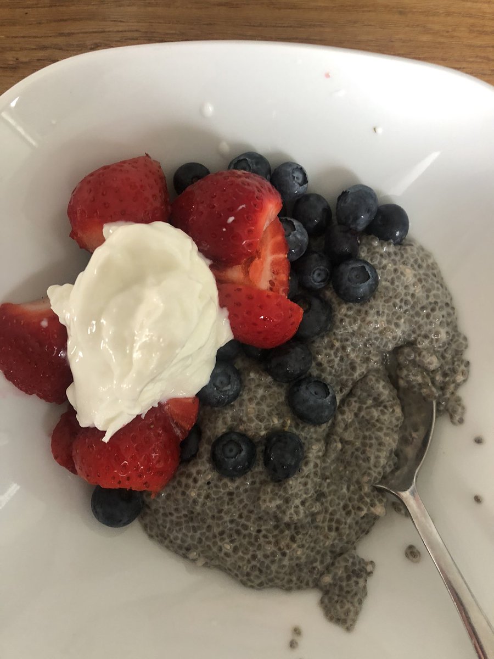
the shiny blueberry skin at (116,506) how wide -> approximately 1.5 cm
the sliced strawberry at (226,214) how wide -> approximately 3.0 cm
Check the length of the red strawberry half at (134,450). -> approximately 3.6 cm
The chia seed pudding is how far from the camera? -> approximately 21.4 cm
